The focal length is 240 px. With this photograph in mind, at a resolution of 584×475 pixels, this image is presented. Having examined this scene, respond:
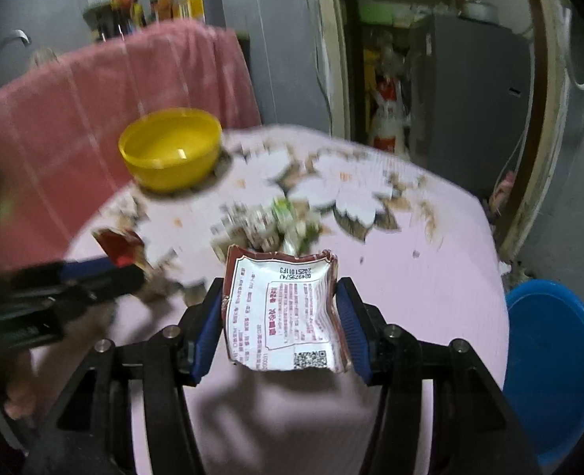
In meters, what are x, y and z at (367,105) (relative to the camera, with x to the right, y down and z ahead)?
(0.481, -0.816, 1.305)

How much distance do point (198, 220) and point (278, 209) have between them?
9.5 centimetres

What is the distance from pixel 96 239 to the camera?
0.404ft

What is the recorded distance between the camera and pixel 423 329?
0.474 feet

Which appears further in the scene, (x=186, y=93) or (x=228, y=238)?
(x=186, y=93)

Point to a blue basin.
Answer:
(549,368)

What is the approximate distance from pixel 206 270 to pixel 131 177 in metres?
0.24

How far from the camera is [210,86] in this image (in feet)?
1.34

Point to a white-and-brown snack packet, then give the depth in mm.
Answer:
[284, 301], 99 mm

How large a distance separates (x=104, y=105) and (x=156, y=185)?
0.16 metres

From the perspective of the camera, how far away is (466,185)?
36.41 inches

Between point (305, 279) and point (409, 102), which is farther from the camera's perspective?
point (409, 102)

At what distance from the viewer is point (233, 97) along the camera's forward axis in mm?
485

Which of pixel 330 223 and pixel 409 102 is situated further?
pixel 409 102

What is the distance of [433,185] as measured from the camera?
258mm

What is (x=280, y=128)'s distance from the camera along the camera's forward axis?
375mm

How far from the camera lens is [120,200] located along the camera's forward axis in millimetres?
260

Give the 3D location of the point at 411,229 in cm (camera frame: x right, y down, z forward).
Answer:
(11.1, -0.6, 20.6)

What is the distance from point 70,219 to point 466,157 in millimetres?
1287
